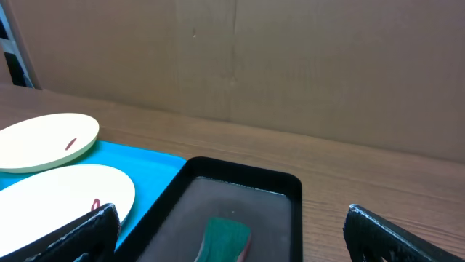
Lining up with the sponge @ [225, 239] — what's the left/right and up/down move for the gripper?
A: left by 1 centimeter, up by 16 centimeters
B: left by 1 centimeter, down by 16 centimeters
B: left by 1 centimeter, down by 16 centimeters
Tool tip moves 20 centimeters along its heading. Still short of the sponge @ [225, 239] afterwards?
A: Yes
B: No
B: No
